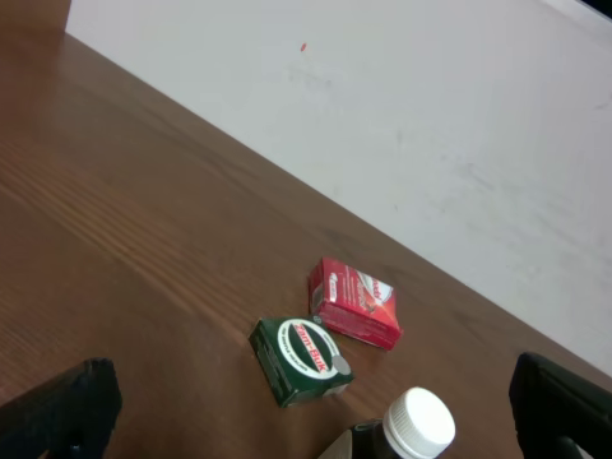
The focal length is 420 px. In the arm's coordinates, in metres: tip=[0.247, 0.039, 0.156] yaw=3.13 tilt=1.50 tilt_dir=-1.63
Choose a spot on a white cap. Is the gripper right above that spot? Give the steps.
White cap: pixel (420, 425)
Going straight down, the gripper lands: below the image
Gap right in the image ≈ 0.094 m
Gap up in the image ≈ 0.053 m
Image right, in the arm's axes = (cos(yaw), sin(yaw)) = (cos(3.13), sin(3.13)) = (-1.000, 0.012)
Image up, in the arm's axes = (-sin(yaw), cos(yaw)) = (-0.012, -1.000)
Move = gap right · image right + gap up · image up = 0.094 · (-1.000, 0.012) + 0.053 · (-0.012, -1.000) = (-0.095, -0.052) m
New position = tip + move = (0.247, 0.039) + (-0.095, -0.052) = (0.152, -0.013) m
Distance to move = √((-0.095)² + (-0.052)²) = 0.108 m
Lined up (within 0.02 m)? 0.108 ≥ 0.02, so no
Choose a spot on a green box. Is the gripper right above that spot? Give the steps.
Green box: pixel (306, 369)
Going straight down, the gripper lands: below the image
Gap right in the image ≈ 0.080 m
Gap up in the image ≈ 0.142 m
Image right, in the arm's axes = (cos(yaw), sin(yaw)) = (cos(3.13), sin(3.13)) = (-1.000, 0.012)
Image up, in the arm's axes = (-sin(yaw), cos(yaw)) = (-0.012, -1.000)
Move = gap right · image right + gap up · image up = 0.080 · (-1.000, 0.012) + 0.142 · (-0.012, -1.000) = (-0.082, -0.141) m
New position = tip + move = (0.247, 0.039) + (-0.082, -0.141) = (0.165, -0.102) m
Distance to move = √((-0.082)² + (-0.141)²) = 0.163 m
Lined up (within 0.02 m)? 0.163 ≥ 0.02, so no
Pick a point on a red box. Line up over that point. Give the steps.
Red box: pixel (351, 300)
Going straight down, the gripper lands: below the image
Gap right in the image ≈ 0.121 m
Gap up in the image ≈ 0.230 m
Image right, in the arm's axes = (cos(yaw), sin(yaw)) = (cos(3.13), sin(3.13)) = (-1.000, 0.012)
Image up, in the arm's axes = (-sin(yaw), cos(yaw)) = (-0.012, -1.000)
Move = gap right · image right + gap up · image up = 0.121 · (-1.000, 0.012) + 0.230 · (-0.012, -1.000) = (-0.124, -0.229) m
New position = tip + move = (0.247, 0.039) + (-0.124, -0.229) = (0.123, -0.190) m
Distance to move = √((-0.124)² + (-0.229)²) = 0.260 m
Lined up to begin with (within 0.02 m)? 0.260 ≥ 0.02, so no
